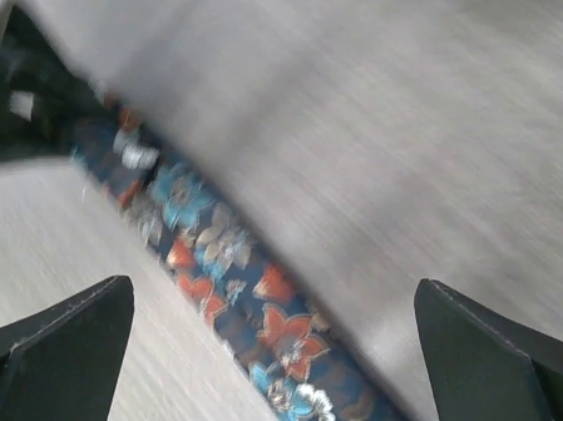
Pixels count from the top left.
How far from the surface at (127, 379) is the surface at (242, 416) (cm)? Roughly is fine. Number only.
8
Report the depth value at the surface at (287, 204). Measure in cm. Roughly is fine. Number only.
25
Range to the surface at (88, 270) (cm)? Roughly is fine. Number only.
30
